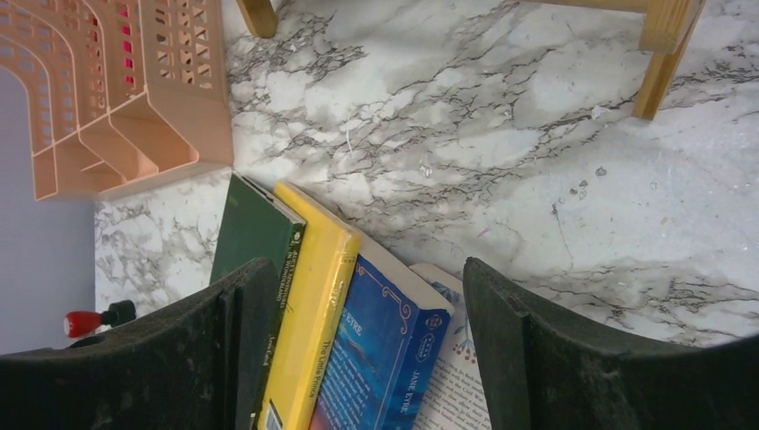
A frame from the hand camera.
Does the blue book seen at (396, 311) fall inside a 0.05 m radius around the gripper's fingertips? Answer yes or no.
No
From the camera's view, to reach the dark green book seen at (261, 228), which way must the blue book seen at (396, 311) travel horizontally?
left
Going sideways, which direction moves the gripper away from the yellow book seen at (325, 264): right or left?
right
hey, quick one: if someone slid the dark green book seen at (261, 228) over to the blue book seen at (396, 311), would it be getting closer to the camera or farther from it?
closer
If the robot picked up the blue book seen at (396, 311) and carried it over to the dark green book seen at (261, 228), would it move up or down in the image?
up
